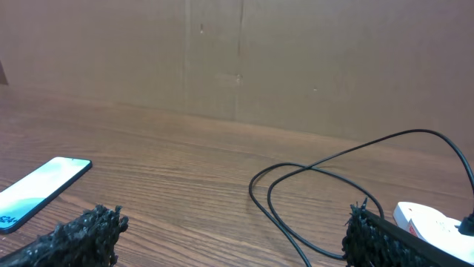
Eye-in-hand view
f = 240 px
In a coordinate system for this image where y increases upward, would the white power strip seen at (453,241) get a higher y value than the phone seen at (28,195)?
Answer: No
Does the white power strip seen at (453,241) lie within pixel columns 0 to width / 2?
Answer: No
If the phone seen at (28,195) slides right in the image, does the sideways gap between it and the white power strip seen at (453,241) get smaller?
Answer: Yes
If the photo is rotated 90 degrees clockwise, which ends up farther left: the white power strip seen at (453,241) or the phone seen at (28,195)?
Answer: The white power strip
